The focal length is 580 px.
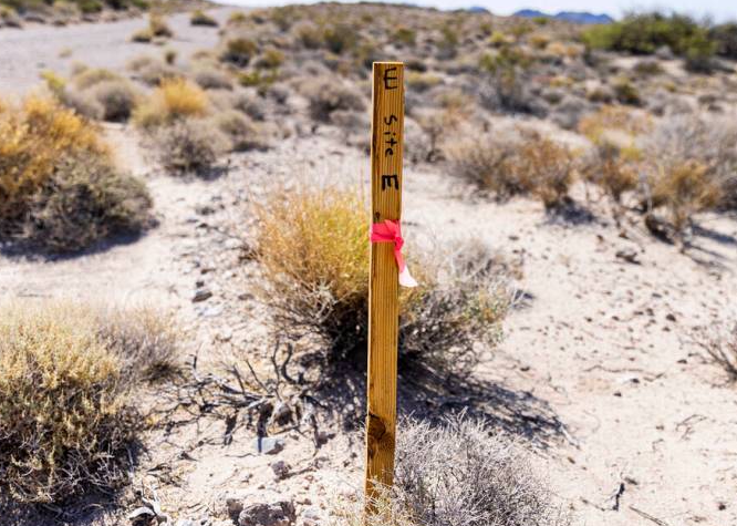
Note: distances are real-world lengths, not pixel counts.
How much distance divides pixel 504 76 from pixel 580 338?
39.0 ft

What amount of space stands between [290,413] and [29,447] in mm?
1198

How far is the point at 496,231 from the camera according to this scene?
6354 millimetres

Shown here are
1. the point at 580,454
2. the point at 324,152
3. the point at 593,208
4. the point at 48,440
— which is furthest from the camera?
the point at 324,152

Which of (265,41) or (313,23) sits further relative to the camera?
(313,23)

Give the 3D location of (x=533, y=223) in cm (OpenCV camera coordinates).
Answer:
(192, -46, 662)

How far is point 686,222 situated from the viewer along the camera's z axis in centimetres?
664

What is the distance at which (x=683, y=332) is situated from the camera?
4.66 m

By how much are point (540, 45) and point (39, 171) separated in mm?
24622

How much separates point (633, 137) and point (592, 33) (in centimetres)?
2212

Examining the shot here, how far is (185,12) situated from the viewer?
40.8m

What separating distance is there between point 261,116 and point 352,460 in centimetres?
885

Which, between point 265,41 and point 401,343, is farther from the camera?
point 265,41

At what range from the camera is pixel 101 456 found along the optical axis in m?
2.71

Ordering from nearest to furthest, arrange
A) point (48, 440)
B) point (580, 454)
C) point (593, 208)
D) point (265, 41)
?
point (48, 440) → point (580, 454) → point (593, 208) → point (265, 41)

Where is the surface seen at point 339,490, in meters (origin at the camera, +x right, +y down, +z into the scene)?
(-0.13, 1.03, 2.64)

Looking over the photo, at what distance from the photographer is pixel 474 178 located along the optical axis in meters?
7.79

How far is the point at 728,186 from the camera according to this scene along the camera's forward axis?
304 inches

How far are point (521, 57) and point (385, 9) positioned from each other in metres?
36.2

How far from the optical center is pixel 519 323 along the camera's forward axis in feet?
15.0

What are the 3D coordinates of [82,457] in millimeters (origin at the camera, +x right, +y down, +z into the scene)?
(-1268, 866, 2663)

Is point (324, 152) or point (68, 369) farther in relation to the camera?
point (324, 152)

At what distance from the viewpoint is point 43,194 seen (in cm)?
555
